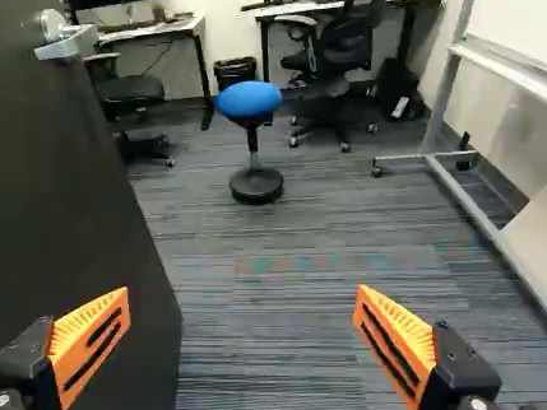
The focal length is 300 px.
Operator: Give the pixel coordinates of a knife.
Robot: knife not visible
Operator: Estimate how far from the lens the round blue stool is. In feet, please. Roughly is fine. Spell it out.
Robot: five feet
